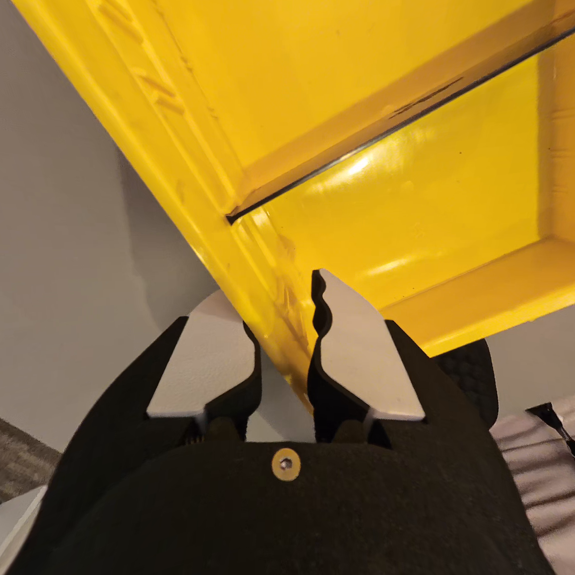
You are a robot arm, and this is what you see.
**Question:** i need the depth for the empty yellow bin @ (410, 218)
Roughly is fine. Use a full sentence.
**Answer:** From the lens, the empty yellow bin @ (410, 218) is about 7 inches away.

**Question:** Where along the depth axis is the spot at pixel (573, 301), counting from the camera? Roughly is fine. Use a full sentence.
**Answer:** Looking through the camera, the spot at pixel (573, 301) is about 6 inches away.

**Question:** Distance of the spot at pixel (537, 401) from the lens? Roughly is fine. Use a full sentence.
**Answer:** Relative to the camera, the spot at pixel (537, 401) sits at a depth of 11 inches.

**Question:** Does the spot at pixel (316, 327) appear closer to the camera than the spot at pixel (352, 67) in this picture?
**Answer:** Yes

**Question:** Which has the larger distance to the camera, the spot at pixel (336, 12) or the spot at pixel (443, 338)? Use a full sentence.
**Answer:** In this photo, of the spot at pixel (336, 12) and the spot at pixel (443, 338), the more distant one is the spot at pixel (443, 338).

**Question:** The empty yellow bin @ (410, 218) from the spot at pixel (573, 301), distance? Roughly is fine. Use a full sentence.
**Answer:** The 3D distance between the empty yellow bin @ (410, 218) and the spot at pixel (573, 301) comes to 4 inches.

